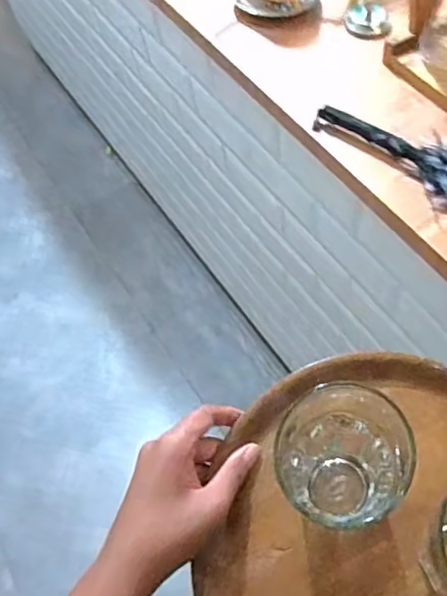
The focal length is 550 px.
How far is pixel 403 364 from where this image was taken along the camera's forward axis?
47.6cm

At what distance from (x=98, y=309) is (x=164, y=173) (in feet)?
1.68

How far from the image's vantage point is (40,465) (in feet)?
5.37

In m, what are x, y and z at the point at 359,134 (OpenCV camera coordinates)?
(0.186, -0.223, 0.735)

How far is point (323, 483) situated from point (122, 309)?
1.43 meters

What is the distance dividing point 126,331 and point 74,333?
0.530 ft

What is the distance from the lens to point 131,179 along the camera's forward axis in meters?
2.13

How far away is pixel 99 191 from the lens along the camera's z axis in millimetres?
2149

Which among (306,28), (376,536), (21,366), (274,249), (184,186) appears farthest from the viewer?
(21,366)

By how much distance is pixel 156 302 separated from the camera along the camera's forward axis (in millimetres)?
1793

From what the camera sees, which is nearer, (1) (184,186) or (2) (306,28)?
(2) (306,28)

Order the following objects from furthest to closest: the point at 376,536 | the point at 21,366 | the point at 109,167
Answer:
the point at 109,167, the point at 21,366, the point at 376,536

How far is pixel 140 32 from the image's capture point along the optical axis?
1.22 meters

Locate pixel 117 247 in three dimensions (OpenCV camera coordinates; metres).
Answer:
(-0.340, -0.171, 1.962)

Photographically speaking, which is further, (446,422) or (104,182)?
(104,182)

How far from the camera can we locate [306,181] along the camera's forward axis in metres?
0.88

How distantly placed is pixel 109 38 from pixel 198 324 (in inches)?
31.57

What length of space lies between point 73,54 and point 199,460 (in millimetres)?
1713

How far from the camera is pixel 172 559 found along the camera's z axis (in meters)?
0.40

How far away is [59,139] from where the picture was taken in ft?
7.34

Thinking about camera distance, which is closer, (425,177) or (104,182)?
(425,177)

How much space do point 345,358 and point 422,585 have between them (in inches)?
7.47

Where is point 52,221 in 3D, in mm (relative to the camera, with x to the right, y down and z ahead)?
(-582, -270, 2095)
